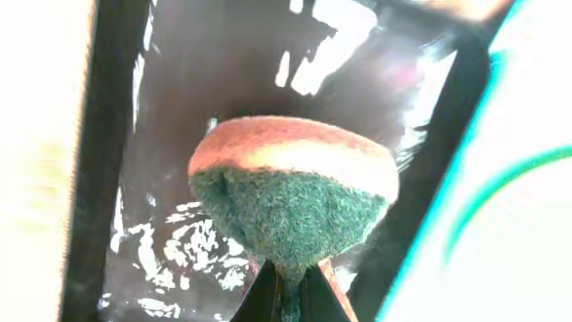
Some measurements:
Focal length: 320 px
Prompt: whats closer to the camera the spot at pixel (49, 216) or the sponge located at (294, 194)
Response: the sponge located at (294, 194)

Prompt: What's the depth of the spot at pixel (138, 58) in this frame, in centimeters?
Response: around 17.9 cm

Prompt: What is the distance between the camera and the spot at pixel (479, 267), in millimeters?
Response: around 233 mm

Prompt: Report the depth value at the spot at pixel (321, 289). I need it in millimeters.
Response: around 72 mm

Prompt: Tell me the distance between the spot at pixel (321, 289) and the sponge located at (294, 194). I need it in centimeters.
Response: around 2.5 cm

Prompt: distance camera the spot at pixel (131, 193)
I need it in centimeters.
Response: around 20.5 cm

